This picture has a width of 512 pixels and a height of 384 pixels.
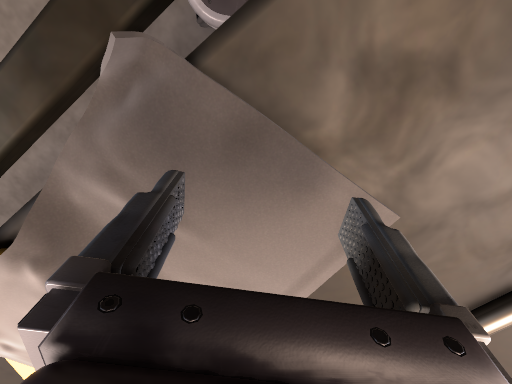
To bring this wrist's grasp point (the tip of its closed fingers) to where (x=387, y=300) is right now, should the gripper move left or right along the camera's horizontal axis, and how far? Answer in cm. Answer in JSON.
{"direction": "right", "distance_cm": 4.6}

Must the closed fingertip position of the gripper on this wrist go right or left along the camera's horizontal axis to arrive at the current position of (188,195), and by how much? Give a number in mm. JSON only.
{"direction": "left", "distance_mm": 58}

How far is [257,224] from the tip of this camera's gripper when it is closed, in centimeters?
6.1

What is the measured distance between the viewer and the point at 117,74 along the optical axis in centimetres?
16.9

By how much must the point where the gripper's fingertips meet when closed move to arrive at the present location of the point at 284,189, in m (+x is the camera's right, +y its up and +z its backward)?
(0.016, 0.010, -0.043)

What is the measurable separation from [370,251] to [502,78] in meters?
0.15

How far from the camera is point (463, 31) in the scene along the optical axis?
0.15 meters

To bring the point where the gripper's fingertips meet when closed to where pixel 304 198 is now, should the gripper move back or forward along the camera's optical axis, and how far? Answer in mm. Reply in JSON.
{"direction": "forward", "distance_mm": 46}

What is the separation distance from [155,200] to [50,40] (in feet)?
0.41

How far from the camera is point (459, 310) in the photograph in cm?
8.1

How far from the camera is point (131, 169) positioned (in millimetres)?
191

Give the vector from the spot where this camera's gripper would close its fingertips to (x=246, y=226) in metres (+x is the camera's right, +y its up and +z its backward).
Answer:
(-0.014, -0.021, -0.059)

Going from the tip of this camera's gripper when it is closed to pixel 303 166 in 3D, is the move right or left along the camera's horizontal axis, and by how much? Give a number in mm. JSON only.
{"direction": "right", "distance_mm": 28}

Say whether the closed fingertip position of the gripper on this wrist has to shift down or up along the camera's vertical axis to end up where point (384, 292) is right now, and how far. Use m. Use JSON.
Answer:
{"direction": "down", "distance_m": 0.033}

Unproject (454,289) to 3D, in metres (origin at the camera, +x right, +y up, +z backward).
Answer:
(0.188, -0.092, -0.245)

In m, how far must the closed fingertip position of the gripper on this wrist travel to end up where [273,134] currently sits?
0.05

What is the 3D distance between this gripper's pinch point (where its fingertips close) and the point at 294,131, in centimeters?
6.0

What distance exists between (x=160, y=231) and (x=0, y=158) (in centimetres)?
16.6

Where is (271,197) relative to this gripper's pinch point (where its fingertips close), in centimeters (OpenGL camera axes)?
(0.6, 0.3, -4.6)

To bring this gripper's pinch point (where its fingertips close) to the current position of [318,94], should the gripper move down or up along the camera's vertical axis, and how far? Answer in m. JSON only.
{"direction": "up", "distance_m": 0.071}
